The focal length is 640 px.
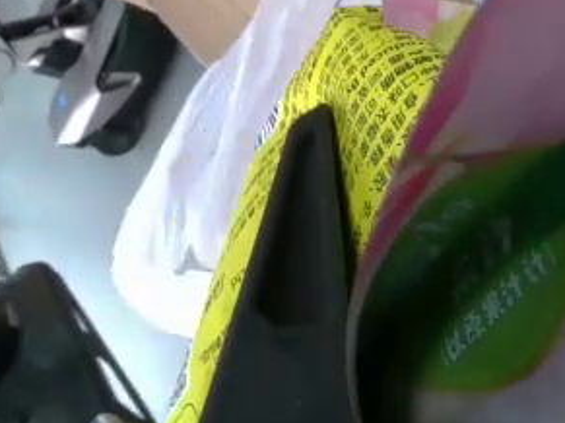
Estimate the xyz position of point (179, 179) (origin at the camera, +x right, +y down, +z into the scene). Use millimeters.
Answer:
(-44, -14, 275)

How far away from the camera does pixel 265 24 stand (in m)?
0.26

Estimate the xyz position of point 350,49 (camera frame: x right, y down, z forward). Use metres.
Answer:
(0.013, -0.031, 0.119)

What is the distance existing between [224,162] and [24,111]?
2.30 meters

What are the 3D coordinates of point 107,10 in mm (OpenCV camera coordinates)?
(-446, -516, 1606)

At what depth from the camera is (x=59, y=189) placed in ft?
6.73

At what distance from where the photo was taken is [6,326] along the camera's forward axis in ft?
1.85

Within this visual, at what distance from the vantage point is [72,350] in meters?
0.55

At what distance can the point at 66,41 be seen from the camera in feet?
5.45

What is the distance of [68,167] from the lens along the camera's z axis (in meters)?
2.03

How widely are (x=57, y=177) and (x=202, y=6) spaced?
1.72 m

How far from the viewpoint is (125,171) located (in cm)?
178.4

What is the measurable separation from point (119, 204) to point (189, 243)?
1587mm

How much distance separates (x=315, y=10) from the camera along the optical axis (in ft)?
0.88

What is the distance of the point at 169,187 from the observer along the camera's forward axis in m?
0.27
